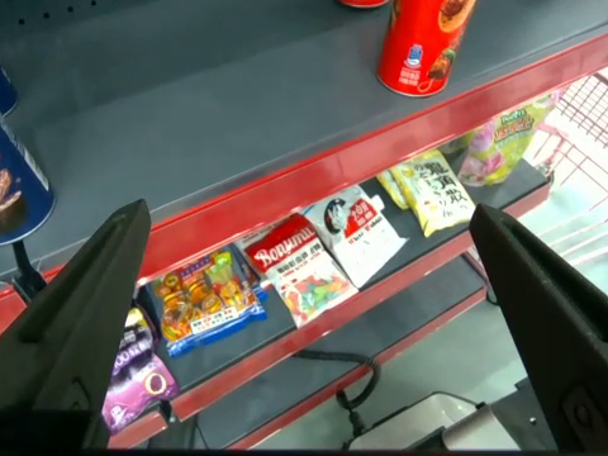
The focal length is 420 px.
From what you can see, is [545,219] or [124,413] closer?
[124,413]

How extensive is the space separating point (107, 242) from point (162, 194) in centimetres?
21.8

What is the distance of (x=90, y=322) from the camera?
0.08m

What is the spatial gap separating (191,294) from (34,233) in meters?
0.40

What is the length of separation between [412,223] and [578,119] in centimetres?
39.9

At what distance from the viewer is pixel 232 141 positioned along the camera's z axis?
34.6 cm

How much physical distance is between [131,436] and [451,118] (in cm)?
61.0

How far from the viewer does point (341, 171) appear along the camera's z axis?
0.36m

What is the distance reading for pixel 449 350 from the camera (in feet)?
4.05

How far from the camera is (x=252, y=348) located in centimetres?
66.5

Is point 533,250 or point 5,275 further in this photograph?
point 5,275

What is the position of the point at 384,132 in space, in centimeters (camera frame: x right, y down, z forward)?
(6.9, -8.3, 36.8)

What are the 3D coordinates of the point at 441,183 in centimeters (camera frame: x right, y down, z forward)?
(27.7, -9.0, 86.1)

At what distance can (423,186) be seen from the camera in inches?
33.32

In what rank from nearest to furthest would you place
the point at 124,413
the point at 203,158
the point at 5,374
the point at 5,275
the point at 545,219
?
the point at 5,374 < the point at 5,275 < the point at 203,158 < the point at 124,413 < the point at 545,219

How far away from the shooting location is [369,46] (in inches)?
17.15

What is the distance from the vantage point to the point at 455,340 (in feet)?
4.11

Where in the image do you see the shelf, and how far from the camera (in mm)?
[257, 114], 366 mm
